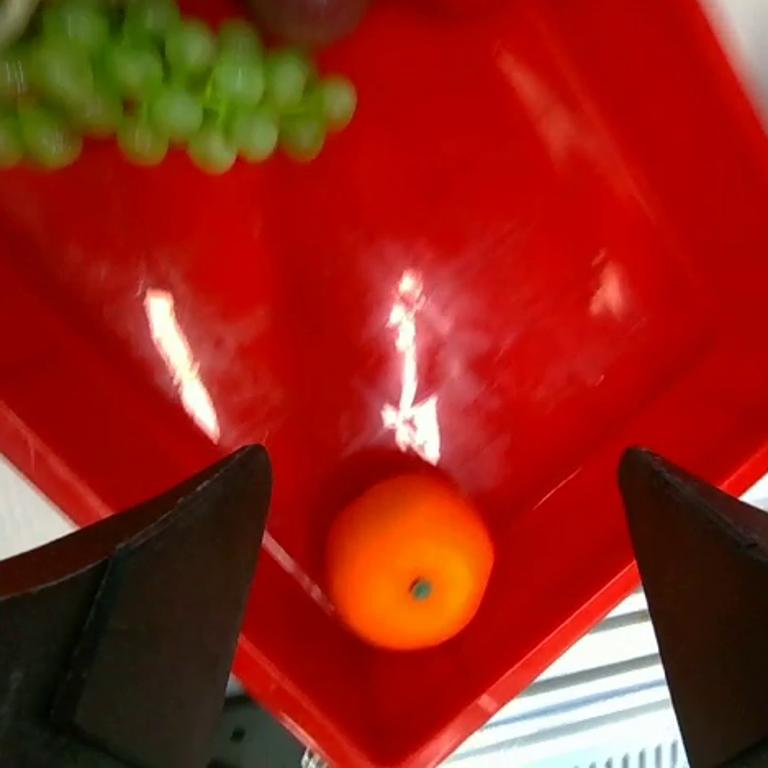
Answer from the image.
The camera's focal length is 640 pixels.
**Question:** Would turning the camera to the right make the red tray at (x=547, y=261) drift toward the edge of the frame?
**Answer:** no

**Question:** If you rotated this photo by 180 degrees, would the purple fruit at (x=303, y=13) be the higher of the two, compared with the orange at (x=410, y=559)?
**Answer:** no

